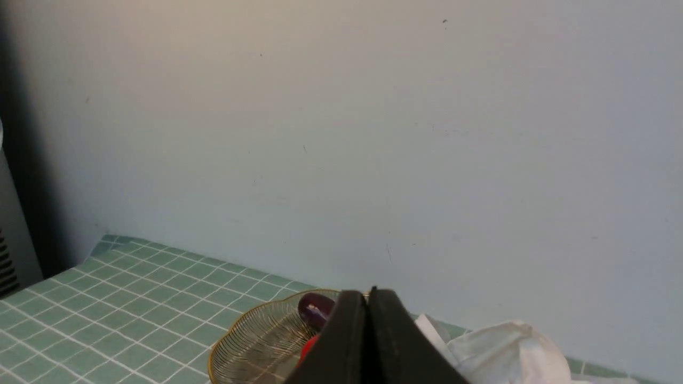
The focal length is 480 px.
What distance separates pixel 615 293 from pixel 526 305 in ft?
0.341

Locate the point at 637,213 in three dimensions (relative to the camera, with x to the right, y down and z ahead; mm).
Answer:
(323, 17, 528)

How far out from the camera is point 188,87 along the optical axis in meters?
0.709

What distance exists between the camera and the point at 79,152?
88.2 cm

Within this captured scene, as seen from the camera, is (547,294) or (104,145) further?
(104,145)

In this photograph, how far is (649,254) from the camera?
539 millimetres

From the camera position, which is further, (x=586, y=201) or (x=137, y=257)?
(x=137, y=257)

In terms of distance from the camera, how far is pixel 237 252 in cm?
80.9

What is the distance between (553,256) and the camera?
1.931 ft

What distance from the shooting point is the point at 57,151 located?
910mm

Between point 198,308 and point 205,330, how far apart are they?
0.060 metres

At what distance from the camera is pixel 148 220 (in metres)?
0.875

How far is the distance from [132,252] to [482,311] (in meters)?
0.584

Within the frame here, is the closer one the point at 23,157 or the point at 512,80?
the point at 512,80

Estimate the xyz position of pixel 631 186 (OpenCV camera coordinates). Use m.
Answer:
(0.310, -0.012, 0.519)

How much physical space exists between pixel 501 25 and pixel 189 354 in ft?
1.663

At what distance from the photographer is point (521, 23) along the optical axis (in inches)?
19.41

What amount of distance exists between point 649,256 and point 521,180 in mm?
161

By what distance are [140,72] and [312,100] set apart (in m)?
0.296

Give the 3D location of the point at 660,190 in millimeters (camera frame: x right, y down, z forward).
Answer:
(335, -7, 509)

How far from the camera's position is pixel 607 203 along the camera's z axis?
53.7 cm
